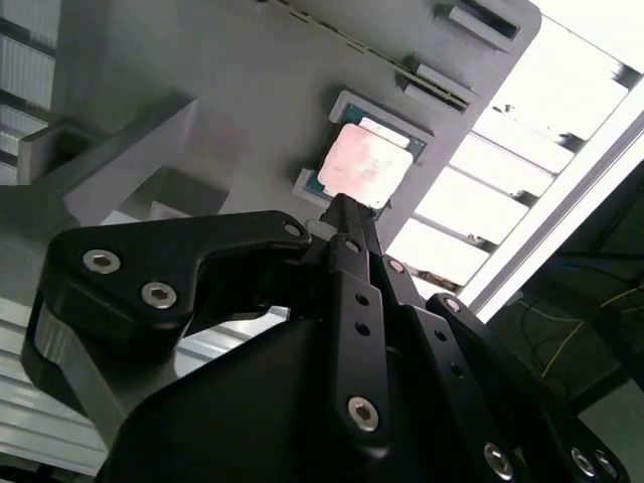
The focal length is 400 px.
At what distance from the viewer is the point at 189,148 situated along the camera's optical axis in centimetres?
23.3

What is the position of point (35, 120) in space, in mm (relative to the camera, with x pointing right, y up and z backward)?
(-170, 71, -234)

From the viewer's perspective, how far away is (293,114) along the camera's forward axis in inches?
8.66

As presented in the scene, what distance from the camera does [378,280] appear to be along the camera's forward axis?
120 millimetres

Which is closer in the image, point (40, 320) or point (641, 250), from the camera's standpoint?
point (40, 320)

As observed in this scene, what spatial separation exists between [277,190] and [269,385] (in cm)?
18.5

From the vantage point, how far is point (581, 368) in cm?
149.6

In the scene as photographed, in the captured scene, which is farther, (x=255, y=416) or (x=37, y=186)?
(x=37, y=186)

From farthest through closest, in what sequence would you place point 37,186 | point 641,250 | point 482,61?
point 641,250 → point 482,61 → point 37,186

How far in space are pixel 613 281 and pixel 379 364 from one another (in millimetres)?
1478

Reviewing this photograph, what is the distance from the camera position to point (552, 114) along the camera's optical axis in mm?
221

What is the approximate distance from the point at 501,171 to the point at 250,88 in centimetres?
15.5

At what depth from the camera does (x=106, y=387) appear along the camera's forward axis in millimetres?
63

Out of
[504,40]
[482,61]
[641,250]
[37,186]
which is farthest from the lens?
[641,250]

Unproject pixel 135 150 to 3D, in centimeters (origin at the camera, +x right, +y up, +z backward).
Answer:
(-7.5, 3.6, -16.1)

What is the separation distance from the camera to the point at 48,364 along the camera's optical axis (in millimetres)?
76

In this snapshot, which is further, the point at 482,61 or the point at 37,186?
the point at 482,61

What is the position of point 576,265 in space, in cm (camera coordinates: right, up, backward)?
(74.7, -7.5, -115.3)

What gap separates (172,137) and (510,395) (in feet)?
0.622

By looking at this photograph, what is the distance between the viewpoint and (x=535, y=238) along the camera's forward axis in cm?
26.3

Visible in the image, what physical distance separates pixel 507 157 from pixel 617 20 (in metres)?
0.080

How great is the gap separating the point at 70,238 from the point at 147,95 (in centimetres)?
17.4

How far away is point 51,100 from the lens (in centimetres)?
22.4
